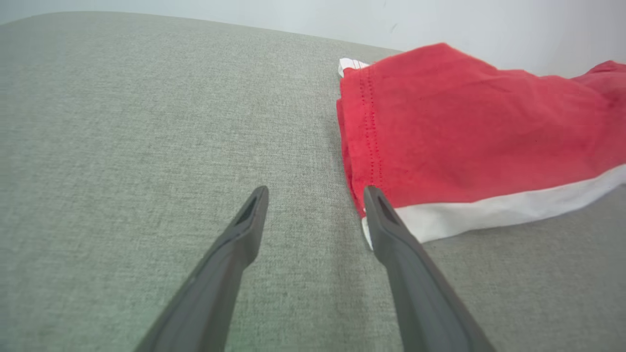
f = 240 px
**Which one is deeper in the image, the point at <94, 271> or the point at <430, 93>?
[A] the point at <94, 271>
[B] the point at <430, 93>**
[B]

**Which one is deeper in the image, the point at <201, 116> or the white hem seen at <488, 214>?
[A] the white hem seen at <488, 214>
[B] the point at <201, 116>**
[B]

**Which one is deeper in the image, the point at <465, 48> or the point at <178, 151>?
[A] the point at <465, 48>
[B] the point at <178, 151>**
[A]

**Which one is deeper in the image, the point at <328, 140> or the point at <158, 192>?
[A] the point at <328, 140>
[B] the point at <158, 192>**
[A]

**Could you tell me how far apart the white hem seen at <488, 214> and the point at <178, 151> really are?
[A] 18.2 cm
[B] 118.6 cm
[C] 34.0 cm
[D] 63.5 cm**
[A]

